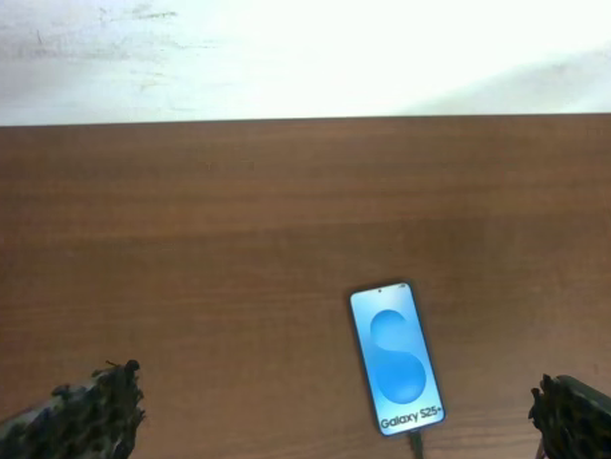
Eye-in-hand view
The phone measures 2.9 inches across.
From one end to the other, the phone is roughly 6.1 inches.
